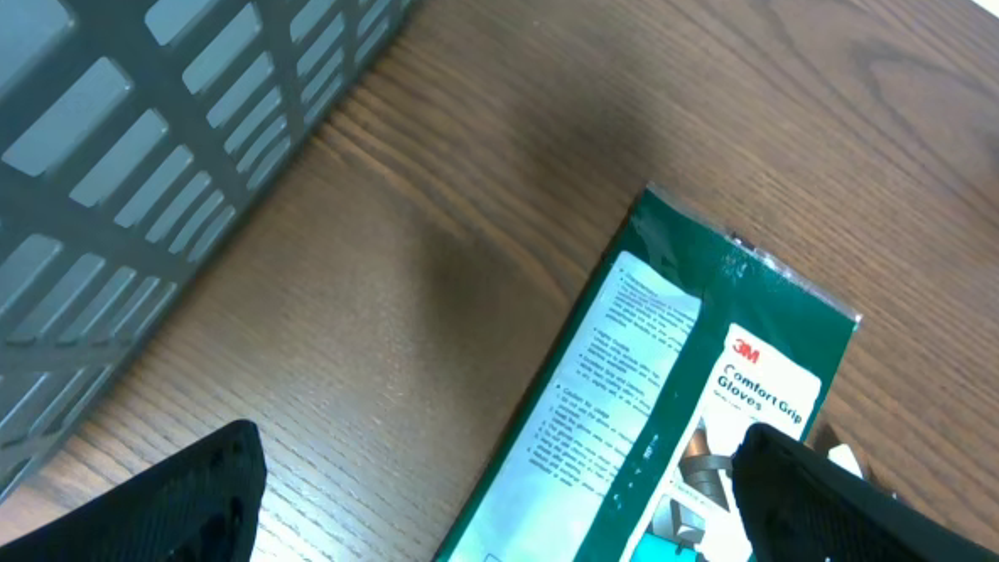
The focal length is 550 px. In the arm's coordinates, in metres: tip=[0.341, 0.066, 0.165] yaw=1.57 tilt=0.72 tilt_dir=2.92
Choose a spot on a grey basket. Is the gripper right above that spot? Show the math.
Grey basket: pixel (152, 66)
Where the gripper would land: (423, 417)
Offset right in the picture ≈ -0.072 m
Offset up in the picture ≈ 0.078 m
Picture right, in the arm's axes = (cos(yaw), sin(yaw)) = (cos(1.57), sin(1.57)) = (0.001, 1.000)
Picture up, in the arm's axes = (-sin(yaw), cos(yaw)) = (-1.000, 0.001)
Move = offset right × picture right + offset up × picture up = -0.072 × (0.001, 1.000) + 0.078 × (-1.000, 0.001) = (-0.078, -0.072) m
Target = tip + move = (0.341, 0.066) + (-0.078, -0.072) = (0.263, -0.006) m
Length of the move = √((-0.078)² + (-0.072)²) = 0.106 m
Lined up (within 0.02 m)? 0.106 ≥ 0.02, so no
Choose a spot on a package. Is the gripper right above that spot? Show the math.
Package: pixel (697, 351)
Where the gripper would land: (423, 417)
Offset right in the picture ≈ 0.137 m
Offset up in the picture ≈ 0.033 m
Picture right, in the arm's axes = (cos(yaw), sin(yaw)) = (cos(1.57), sin(1.57)) = (0.001, 1.000)
Picture up, in the arm's axes = (-sin(yaw), cos(yaw)) = (-1.000, 0.001)
Move = offset right × picture right + offset up × picture up = 0.137 × (0.001, 1.000) + 0.033 × (-1.000, 0.001) = (-0.033, 0.137) m
Target = tip + move = (0.341, 0.066) + (-0.033, 0.137) = (0.308, 0.203) m
Length of the move = √((-0.033)² + 0.137²) = 0.141 m
Lined up (within 0.02 m)? 0.141 ≥ 0.02, so no
